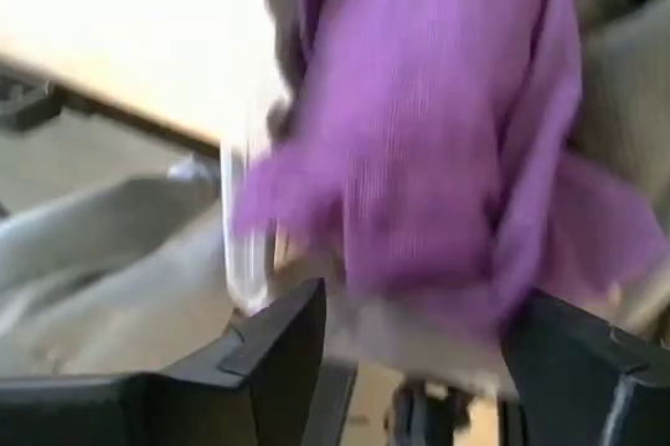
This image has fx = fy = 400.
pixel of the purple towel: (443, 148)
